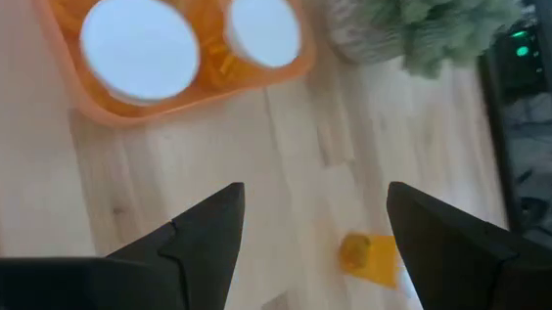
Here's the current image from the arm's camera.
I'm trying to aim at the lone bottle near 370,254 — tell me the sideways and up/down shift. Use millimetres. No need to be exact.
59 mm right, then 127 mm down
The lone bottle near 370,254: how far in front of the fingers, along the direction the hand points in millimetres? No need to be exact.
116 mm
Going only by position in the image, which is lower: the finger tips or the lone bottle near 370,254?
the lone bottle near 370,254
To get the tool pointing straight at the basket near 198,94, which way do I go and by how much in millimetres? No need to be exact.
69 mm left, then 11 mm up
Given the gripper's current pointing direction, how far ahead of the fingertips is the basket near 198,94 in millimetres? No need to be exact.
108 mm
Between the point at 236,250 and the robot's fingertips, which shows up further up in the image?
the robot's fingertips
